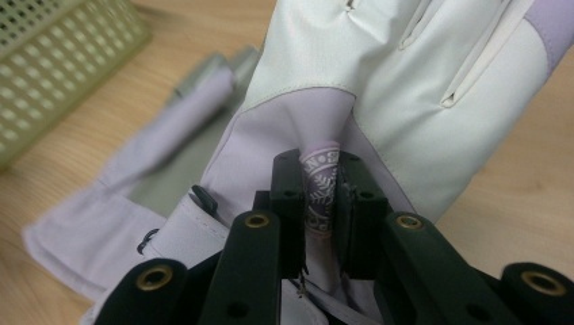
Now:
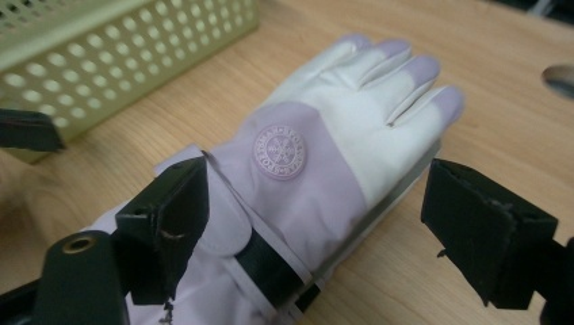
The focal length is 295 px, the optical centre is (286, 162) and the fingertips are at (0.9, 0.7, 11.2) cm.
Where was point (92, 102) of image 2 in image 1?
[8, 134]
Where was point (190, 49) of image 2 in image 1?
[88, 70]
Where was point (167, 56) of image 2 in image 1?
[68, 80]
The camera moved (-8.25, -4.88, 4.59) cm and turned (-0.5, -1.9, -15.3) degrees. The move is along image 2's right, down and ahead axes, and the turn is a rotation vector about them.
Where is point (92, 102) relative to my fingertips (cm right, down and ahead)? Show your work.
Match in image 1: (8, 134)
Lens distortion: small
With the camera's turn undone = (8, 134) rotated by (0.5, 1.9, 15.3) degrees = (42, 63)
Shift in x = 42 - 92 = -50 px
Pixels from centre = 42 - 286 = -244 px
Depth = (focal length * move right - pixels from centre * move ahead) / shift = (295 * (-8.25) - (-244) * 4.59) / (-50) = (-2433.75 - (-1119.96)) / (-50) = -1313.79 / (-50) = 26.3 cm
Right of the camera ~ -17.5 cm
Down from the camera ~ -5.4 cm
From the fingertips = (right, down, depth) - fingertips = (-17.5, -5.4, 26.3) - (0.9, 0.7, 11.2) = (-18.4, -6.1, 15.1) cm
Between the fingers? no
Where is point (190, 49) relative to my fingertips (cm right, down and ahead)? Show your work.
Match in image 1: (88, 70)
Lens distortion: small
With the camera's turn undone = (88, 70) rotated by (0.5, 1.9, 15.3) degrees = (132, 22)
Shift in x = 132 - 190 = -58 px
Pixels from centre = 132 - 286 = -154 px
Depth = (focal length * move right - pixels from centre * move ahead) / shift = (295 * (-8.25) - (-154) * 4.59) / (-58) = (-2433.75 - (-706.86)) / (-58) = -1726.89 / (-58) = 29.8 cm
Right of the camera = (x - centre x) * depth / focal length = (190 - 286) * 29.8 / 295 = -9.7 cm
Down from the camera = (y - centre y) * depth / focal length = (49 - 162) * 29.8 / 295 = -11.4 cm
From the fingertips = (right, down, depth) - fingertips = (-9.7, -11.4, 29.8) - (0.9, 0.7, 11.2) = (-10.6, -12.1, 18.6) cm
Between the fingers? no
